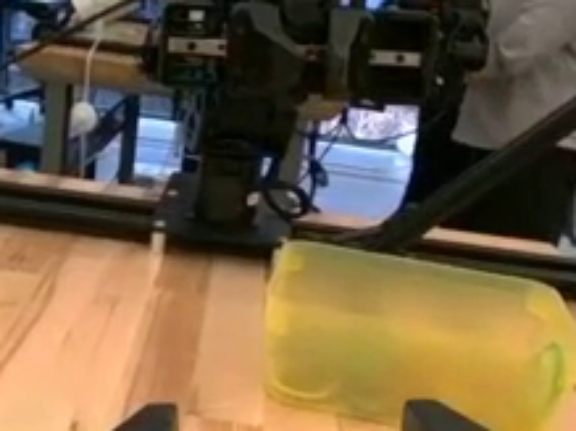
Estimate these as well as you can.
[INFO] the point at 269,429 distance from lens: 47.5 centimetres.
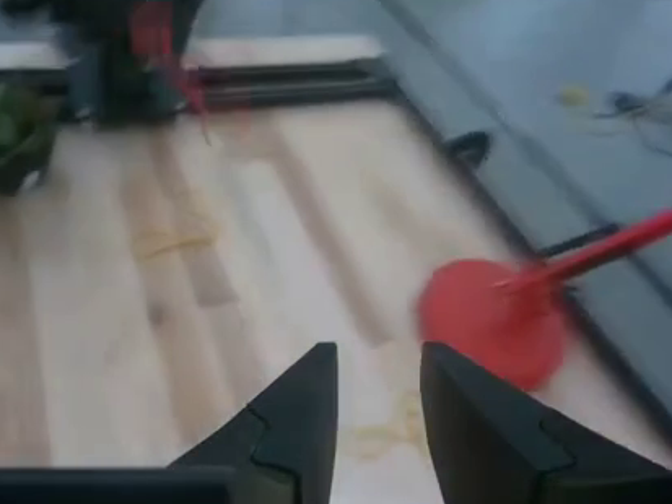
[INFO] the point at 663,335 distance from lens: 170.8 centimetres.
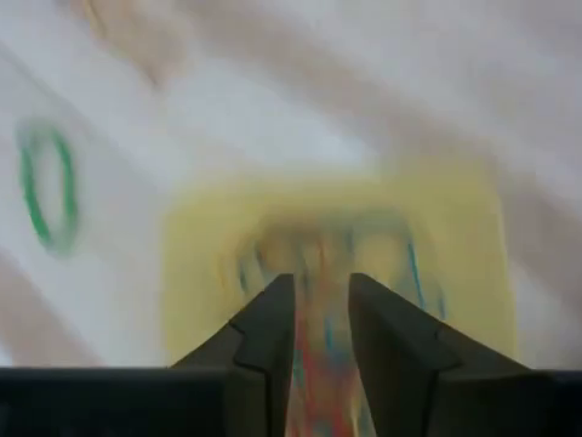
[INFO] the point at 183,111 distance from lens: 23.3 centimetres.
